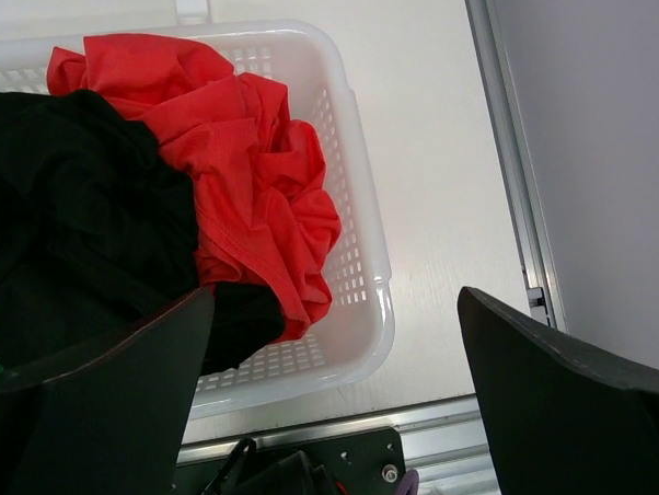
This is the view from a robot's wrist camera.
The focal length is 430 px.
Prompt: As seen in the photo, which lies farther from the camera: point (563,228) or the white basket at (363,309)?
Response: Point (563,228) is the more distant one.

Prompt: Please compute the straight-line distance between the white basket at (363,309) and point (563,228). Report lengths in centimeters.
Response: It comes to 26.4 cm.

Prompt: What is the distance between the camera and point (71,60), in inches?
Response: Depth: 11.4 in.

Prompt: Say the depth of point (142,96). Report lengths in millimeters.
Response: It's 282 mm away.

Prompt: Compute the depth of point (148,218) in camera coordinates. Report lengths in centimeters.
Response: Point (148,218) sits about 26.4 cm away.

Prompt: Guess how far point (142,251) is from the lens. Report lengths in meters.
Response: Close to 0.249 m.

